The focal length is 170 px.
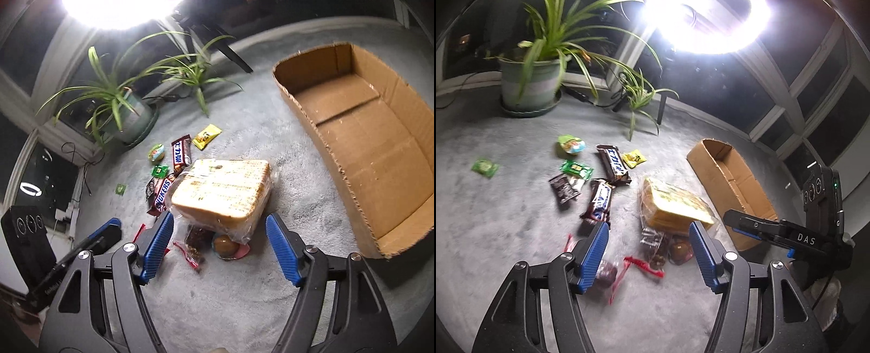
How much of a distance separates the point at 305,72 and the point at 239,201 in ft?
0.713

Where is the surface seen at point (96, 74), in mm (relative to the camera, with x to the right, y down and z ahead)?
(-276, -222, 257)

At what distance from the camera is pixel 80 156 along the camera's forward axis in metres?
0.628

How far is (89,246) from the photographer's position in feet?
0.352

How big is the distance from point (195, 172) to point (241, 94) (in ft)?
0.606

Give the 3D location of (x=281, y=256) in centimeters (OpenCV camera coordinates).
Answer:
(3.5, 4.6, 7.9)

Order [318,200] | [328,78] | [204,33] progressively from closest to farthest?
[318,200] < [328,78] < [204,33]

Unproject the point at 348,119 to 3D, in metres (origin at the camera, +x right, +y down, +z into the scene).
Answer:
(0.178, -0.071, 0.166)

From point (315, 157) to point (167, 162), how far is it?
0.837 ft

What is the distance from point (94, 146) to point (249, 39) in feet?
2.700

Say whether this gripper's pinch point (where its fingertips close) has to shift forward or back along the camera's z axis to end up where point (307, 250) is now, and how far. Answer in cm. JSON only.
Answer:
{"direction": "back", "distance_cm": 6.1}

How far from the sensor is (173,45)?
0.365 m

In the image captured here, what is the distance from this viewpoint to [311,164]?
0.179m

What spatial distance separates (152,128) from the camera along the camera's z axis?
41.2 centimetres

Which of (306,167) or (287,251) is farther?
(306,167)

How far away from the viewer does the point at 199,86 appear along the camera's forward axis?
306 mm

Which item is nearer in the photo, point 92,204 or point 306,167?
point 306,167

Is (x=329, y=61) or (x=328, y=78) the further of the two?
(x=328, y=78)

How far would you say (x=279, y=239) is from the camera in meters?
0.086

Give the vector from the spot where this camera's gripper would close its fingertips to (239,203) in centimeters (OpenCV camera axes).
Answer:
(1.9, -0.7, 2.3)

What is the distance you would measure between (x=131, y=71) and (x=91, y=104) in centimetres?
32.1

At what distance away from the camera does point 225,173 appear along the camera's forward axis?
18.9 cm

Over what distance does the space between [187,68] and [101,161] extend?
51.8 centimetres

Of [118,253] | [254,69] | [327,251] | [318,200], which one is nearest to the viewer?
[118,253]

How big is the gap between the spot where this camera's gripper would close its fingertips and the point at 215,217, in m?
0.031

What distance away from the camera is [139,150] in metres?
0.401

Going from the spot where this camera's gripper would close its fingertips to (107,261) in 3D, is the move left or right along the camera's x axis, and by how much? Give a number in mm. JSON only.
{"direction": "left", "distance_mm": 58}
